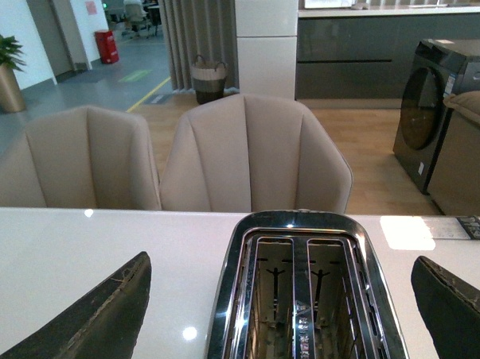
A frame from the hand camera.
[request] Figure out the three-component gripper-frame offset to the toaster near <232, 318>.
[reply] 2.7 centimetres to the left, then 14.9 centimetres down, then 9.7 centimetres forward.
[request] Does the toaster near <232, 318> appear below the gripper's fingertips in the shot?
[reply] Yes.
